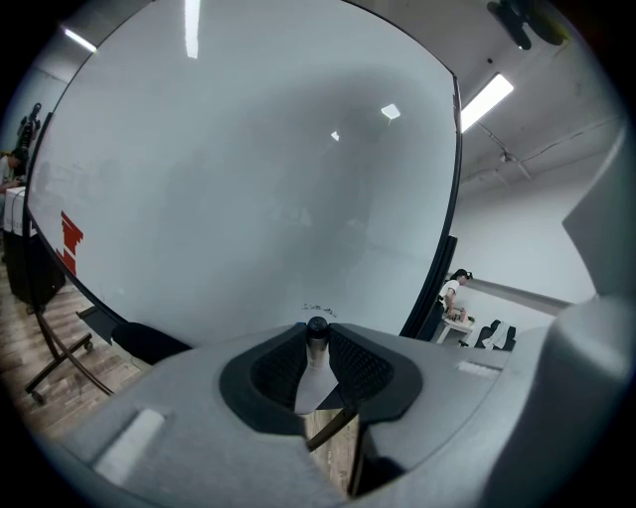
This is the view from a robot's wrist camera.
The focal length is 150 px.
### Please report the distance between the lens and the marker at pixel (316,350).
4.3 in

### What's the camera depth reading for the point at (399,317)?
9.2 in

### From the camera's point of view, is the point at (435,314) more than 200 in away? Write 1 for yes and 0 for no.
0

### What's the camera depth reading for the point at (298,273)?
7.0 in

